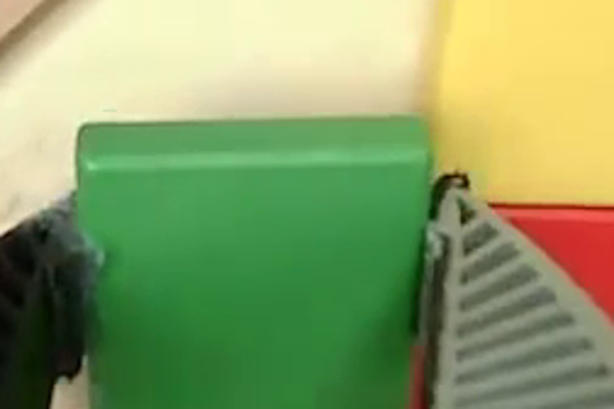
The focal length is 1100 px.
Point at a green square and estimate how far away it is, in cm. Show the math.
Location: (257, 242)
Edge pixels: (95, 279), (417, 270)
Size in pixels = sqrt((417 - 95)^2 + (279 - 270)^2) = 322 px
Real size ≈ 3.5 cm
Distance from the camera = focal length * real size / size in pixels = 1100 * 3.5 / 322 = 12.0 cm
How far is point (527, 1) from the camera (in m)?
0.120
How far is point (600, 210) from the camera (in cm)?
13.2
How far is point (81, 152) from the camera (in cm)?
11.7
